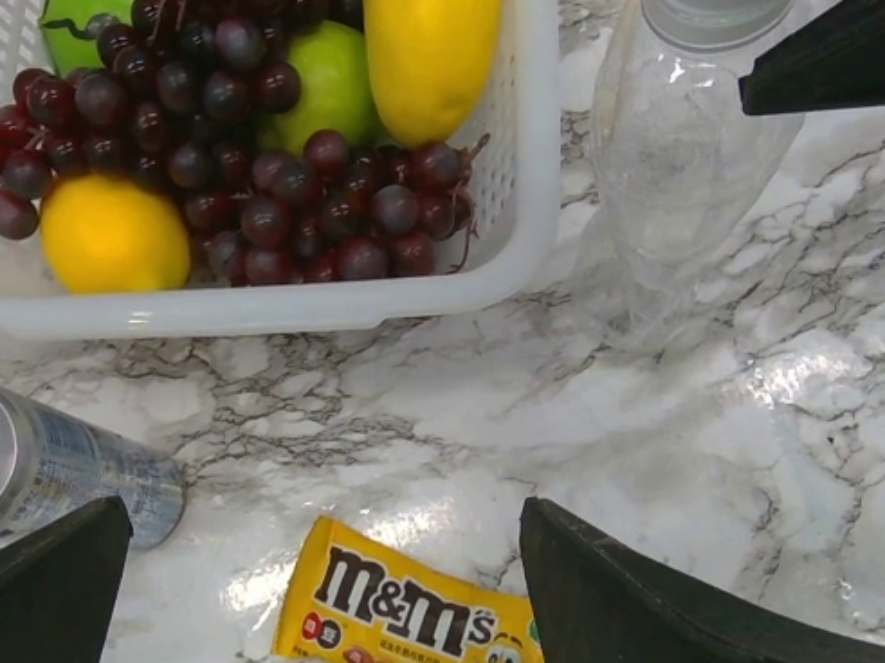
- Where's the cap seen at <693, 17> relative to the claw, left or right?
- Right, I think.
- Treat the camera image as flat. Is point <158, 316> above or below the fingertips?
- Point <158, 316> appears above the fingertips in the camera image.
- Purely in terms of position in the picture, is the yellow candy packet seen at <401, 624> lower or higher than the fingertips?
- In the picture, the yellow candy packet seen at <401, 624> appears lower than the fingertips.
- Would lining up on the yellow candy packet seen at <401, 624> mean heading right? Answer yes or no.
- yes
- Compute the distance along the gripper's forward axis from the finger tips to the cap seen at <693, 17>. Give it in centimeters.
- Looks like 8.7 centimeters.
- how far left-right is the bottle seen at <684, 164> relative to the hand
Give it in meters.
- That's 0.094 meters to the right.
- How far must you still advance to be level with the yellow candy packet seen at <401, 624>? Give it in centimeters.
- 4.6 centimeters along the approach axis.
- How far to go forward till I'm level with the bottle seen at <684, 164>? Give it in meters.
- 0.089 meters along the approach axis.
